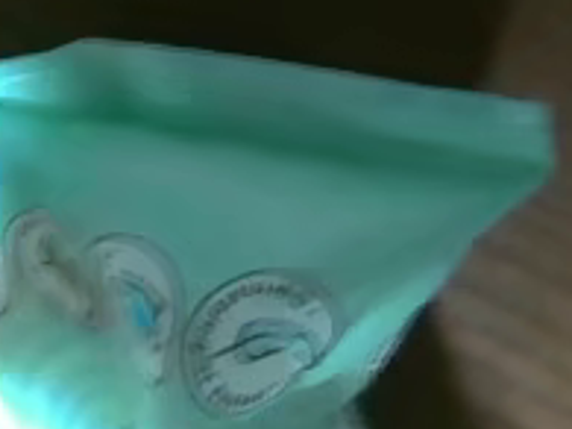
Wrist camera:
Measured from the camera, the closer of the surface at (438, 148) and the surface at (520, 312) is the surface at (438, 148).
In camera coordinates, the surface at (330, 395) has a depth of 0.113 metres.
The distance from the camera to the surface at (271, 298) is 0.101 metres.
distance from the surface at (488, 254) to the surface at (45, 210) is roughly 0.059 metres
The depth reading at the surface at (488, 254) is 0.126 metres.
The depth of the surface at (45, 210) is 0.099 metres.
